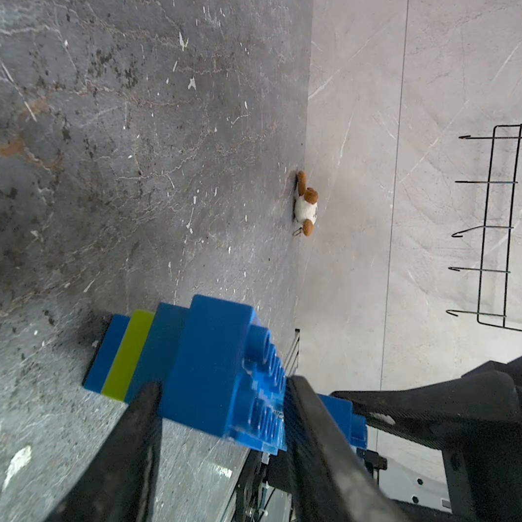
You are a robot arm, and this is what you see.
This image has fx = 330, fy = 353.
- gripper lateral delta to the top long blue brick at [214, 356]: Left 3 mm
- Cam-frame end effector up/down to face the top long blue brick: Up
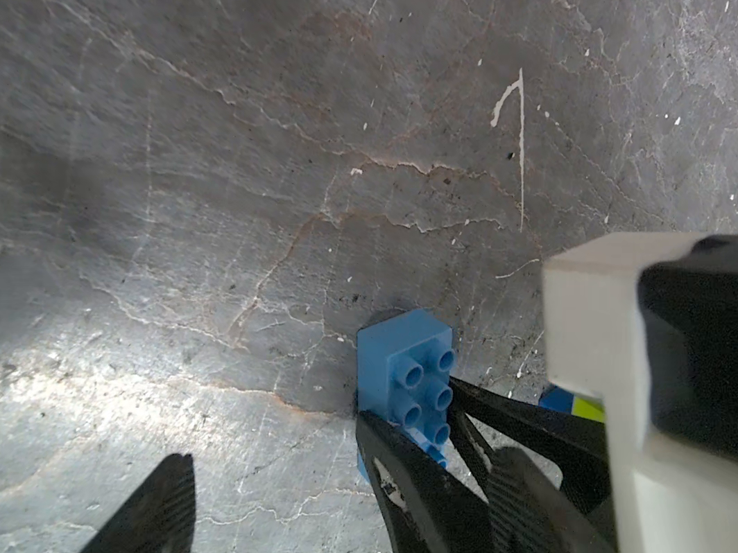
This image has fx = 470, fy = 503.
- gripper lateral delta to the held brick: Right 27 mm
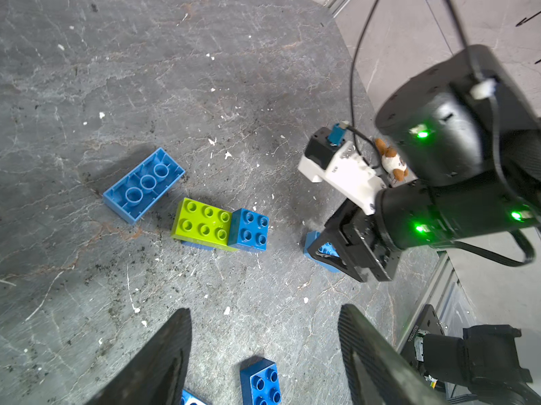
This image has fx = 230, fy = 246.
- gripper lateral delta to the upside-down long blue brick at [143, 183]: Left 109 mm
